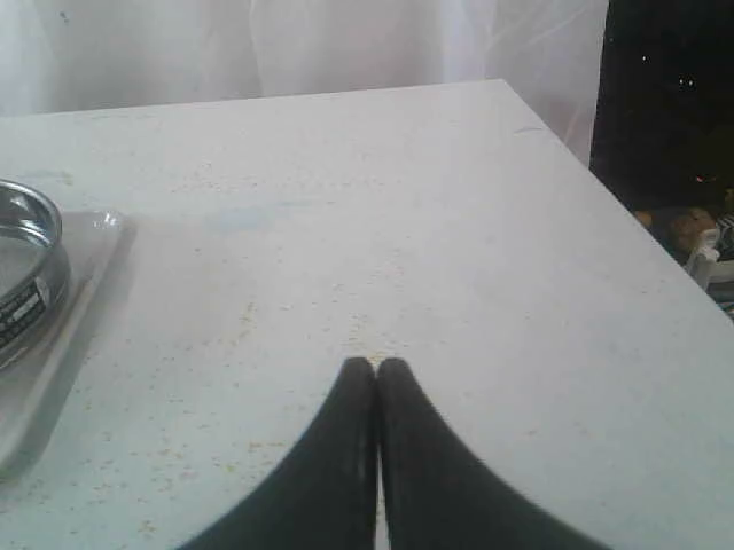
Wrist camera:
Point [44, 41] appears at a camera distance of 26.7 inches.
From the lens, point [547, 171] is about 20.7 inches away.
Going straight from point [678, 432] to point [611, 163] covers 69.2 inches.
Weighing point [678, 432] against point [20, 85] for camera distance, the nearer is point [678, 432].
